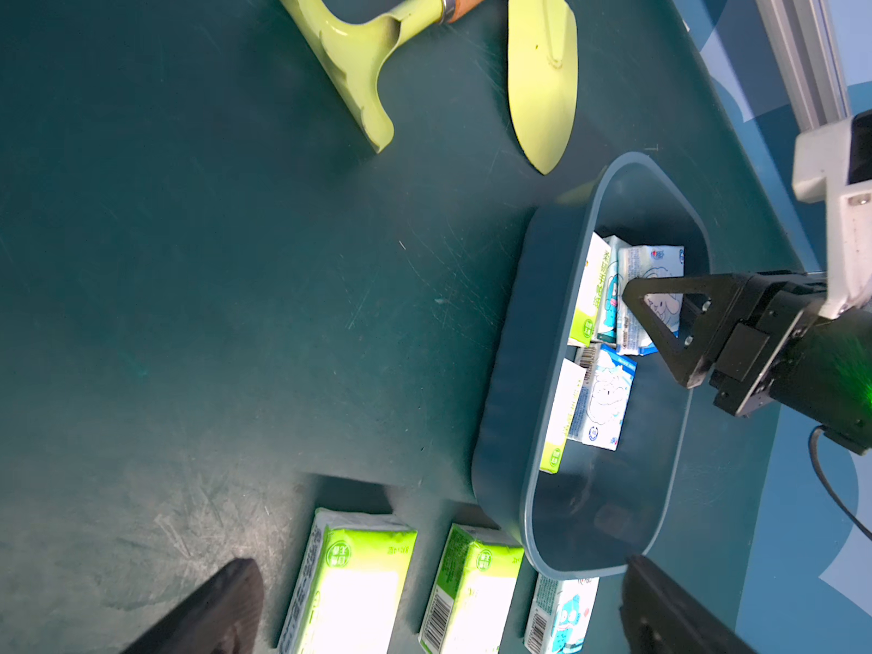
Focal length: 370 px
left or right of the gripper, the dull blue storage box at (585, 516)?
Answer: right
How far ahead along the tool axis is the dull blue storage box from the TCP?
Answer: about 14.0 centimeters
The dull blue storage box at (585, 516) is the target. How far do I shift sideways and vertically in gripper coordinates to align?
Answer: right by 11.3 centimeters and down by 15.5 centimeters
